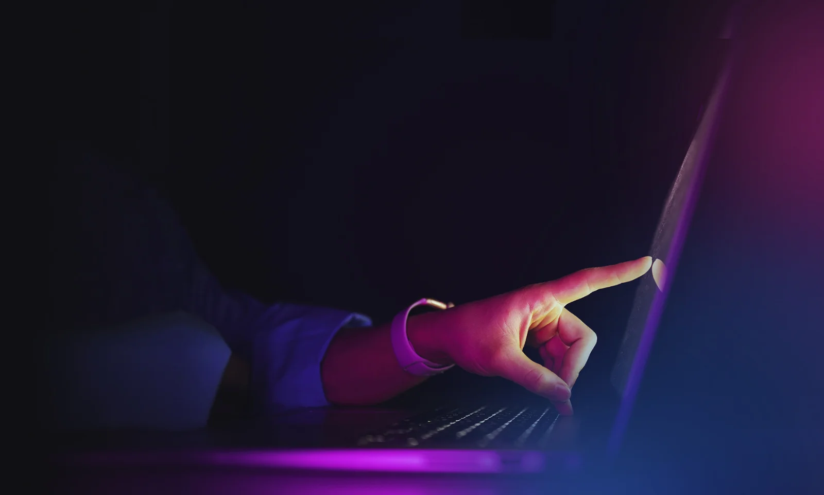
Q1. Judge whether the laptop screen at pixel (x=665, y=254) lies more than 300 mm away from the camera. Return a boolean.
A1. false

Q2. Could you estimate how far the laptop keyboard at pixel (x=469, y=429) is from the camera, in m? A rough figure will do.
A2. Looks like 0.27 m.

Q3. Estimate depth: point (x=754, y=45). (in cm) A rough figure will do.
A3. The camera is 20 cm from point (x=754, y=45).

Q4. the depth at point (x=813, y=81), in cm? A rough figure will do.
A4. It's roughly 20 cm from the lens.

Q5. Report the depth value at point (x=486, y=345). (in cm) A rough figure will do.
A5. Roughly 36 cm.

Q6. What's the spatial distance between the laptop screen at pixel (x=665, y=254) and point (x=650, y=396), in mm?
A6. It's about 66 mm.

